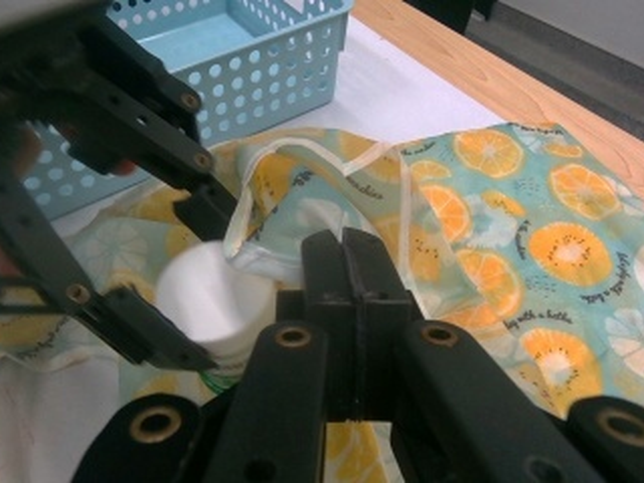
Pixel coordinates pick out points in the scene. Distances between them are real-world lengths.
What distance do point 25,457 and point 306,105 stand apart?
29.9cm

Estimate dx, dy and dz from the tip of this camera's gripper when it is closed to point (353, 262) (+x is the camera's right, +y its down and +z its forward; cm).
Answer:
(0.4, -0.2, -1.8)

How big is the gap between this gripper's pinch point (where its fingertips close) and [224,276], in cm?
4.3

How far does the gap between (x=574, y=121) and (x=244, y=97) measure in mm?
290

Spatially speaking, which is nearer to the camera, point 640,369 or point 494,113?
point 640,369

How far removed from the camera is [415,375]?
0.067m

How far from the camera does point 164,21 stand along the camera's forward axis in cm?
43.0

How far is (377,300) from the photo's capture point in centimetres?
8.0

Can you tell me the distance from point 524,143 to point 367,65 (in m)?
0.164

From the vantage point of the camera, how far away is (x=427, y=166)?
1.048 ft

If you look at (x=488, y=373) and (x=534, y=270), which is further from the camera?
(x=534, y=270)

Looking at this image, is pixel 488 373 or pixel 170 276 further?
pixel 170 276

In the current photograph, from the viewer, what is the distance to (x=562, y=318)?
0.827ft

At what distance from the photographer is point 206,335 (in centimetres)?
12.0

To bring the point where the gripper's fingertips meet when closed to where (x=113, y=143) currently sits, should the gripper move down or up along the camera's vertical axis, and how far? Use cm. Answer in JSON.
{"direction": "up", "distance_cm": 4.0}

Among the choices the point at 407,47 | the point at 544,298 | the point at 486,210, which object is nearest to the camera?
the point at 544,298

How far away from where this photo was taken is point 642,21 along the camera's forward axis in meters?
1.321

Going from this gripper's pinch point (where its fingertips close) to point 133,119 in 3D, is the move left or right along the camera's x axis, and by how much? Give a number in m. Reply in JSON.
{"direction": "left", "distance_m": 0.063}

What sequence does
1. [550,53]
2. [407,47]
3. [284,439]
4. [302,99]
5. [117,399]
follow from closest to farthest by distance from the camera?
1. [284,439]
2. [117,399]
3. [302,99]
4. [407,47]
5. [550,53]

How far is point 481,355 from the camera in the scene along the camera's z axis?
0.224ft

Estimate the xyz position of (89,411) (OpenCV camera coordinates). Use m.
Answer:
(-0.121, 0.089, 0.220)

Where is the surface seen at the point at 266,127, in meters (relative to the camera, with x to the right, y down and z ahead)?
(-0.045, -0.092, 0.351)

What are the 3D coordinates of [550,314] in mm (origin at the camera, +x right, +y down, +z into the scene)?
(129, 42, 254)

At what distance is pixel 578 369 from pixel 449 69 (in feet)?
1.032

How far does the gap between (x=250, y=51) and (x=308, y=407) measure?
277mm

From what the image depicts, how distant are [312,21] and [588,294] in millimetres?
245

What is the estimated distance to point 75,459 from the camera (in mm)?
207
